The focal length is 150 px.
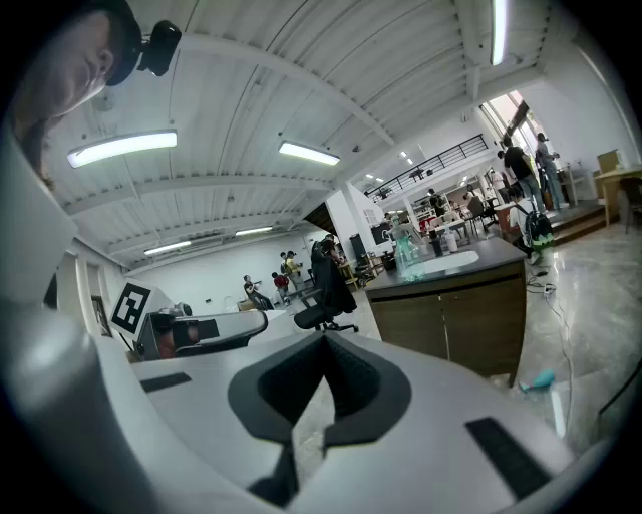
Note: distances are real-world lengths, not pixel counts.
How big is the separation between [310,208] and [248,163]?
2.55 metres

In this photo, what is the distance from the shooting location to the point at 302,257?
221.62 inches

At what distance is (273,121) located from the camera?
150.2 cm

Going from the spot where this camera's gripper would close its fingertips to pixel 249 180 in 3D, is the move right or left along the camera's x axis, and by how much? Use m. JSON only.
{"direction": "left", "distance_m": 1.330}

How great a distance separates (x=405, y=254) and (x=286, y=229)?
16.902ft

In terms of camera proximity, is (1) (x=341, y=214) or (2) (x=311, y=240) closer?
(1) (x=341, y=214)

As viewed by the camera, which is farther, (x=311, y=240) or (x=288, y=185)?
(x=311, y=240)

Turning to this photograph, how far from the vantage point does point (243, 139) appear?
5.139 ft

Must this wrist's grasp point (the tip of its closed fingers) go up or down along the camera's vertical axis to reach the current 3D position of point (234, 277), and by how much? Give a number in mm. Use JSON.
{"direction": "down", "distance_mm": 627}

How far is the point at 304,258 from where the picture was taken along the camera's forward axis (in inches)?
223.05

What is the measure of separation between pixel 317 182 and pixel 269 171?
52.03 inches

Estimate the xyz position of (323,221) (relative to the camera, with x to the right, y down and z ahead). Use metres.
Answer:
(-0.038, -1.279, 5.445)

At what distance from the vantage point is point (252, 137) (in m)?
1.60

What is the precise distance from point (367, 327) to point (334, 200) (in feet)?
12.38

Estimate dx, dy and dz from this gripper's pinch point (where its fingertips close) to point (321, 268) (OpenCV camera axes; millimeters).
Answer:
(-30, 94, 1718)

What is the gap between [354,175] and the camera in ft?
10.94

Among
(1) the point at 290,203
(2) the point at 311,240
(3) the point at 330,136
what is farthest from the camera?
(2) the point at 311,240

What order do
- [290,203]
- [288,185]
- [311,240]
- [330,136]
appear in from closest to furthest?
[330,136], [288,185], [290,203], [311,240]

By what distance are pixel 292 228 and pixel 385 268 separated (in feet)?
16.29

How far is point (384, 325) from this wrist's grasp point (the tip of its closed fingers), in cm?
87.0

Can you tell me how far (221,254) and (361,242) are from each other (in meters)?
4.32

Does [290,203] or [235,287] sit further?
[235,287]

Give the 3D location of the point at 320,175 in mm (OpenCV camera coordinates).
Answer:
(-96, -1924, 3338)

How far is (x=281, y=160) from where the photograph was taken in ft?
7.63

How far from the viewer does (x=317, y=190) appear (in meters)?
4.04

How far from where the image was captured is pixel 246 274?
463.8 cm

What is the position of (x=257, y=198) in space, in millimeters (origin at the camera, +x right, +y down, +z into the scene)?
(-1557, -1346, 3217)
